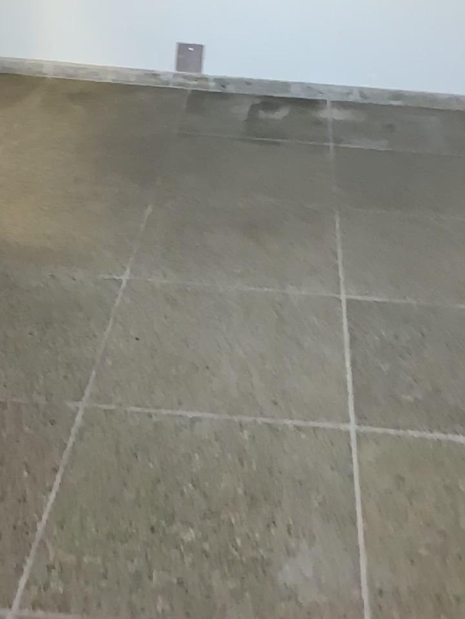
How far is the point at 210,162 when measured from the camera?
13.6 ft

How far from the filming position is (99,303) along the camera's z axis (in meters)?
3.11

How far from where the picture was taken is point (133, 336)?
2.96 m

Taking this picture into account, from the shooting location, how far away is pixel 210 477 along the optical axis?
2461 mm

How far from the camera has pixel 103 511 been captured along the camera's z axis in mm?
2341

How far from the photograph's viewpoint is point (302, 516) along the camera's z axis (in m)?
2.37

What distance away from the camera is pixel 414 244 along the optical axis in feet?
11.8

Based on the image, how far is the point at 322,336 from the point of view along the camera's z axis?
303cm

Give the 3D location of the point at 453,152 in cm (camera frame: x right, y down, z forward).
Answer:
(96, -67, 438)

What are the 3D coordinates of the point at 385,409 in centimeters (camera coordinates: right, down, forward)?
(40, 26, 273)

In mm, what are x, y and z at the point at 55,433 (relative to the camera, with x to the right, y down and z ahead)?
(-426, 296, 2557)

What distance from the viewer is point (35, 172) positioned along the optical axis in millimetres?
3933
